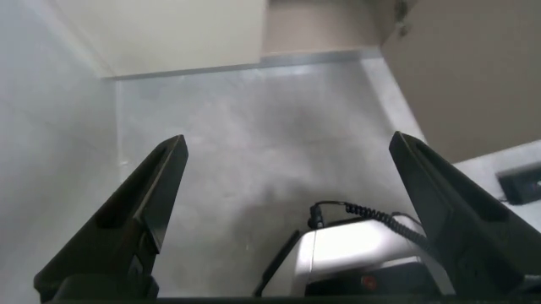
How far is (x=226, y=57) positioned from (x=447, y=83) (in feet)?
1.783

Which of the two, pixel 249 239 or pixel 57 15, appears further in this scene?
pixel 249 239

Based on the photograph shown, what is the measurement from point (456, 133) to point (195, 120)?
689 mm

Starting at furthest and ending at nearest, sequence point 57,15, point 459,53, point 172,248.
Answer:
point 172,248 > point 459,53 > point 57,15

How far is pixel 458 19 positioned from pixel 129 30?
27.20 inches

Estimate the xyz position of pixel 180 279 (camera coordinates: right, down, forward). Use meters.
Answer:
(-0.234, 0.334, 0.736)

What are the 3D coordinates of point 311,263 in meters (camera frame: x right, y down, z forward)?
(0.081, 0.207, 0.521)

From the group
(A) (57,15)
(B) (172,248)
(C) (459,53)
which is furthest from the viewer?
(B) (172,248)

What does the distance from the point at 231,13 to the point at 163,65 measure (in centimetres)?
23.6

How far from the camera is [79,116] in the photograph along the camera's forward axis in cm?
59.0

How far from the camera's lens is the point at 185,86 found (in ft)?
2.702

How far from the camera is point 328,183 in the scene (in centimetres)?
83.0

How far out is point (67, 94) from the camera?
0.552 m

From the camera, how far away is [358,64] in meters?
0.913

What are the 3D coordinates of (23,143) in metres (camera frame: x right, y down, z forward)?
(-0.382, -0.015, 0.430)

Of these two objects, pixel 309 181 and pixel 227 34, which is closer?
pixel 227 34

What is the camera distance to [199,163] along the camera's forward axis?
794mm

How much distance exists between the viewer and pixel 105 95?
0.713 meters

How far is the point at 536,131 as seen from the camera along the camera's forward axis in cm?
50.2

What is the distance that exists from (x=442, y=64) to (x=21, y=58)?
83.8 centimetres

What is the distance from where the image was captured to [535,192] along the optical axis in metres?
0.849

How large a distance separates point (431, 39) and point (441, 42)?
0.099 ft

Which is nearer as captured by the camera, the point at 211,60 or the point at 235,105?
the point at 211,60
